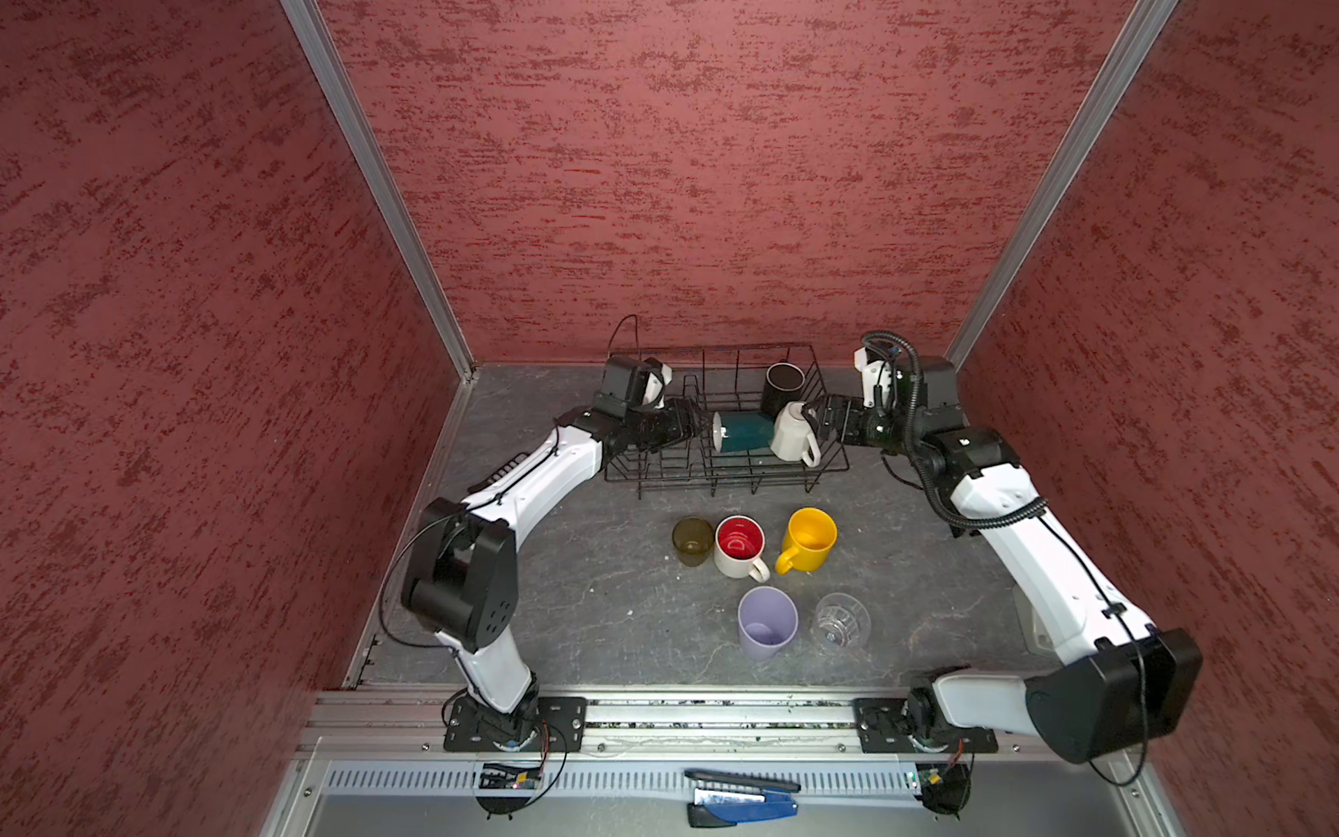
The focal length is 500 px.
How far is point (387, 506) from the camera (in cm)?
95.7
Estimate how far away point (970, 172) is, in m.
0.915
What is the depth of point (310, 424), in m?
0.752
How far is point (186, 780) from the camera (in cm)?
57.1
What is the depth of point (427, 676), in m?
0.797
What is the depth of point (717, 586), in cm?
90.0
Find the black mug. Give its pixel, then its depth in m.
(780, 378), 1.053 m
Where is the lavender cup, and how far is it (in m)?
(768, 618), 0.775 m
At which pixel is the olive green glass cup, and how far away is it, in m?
(691, 536), 0.878 m
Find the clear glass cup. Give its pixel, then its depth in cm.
(841, 622), 84.9 cm
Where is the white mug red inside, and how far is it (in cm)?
(739, 542), 93.5 cm
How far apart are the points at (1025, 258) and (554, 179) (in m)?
0.932
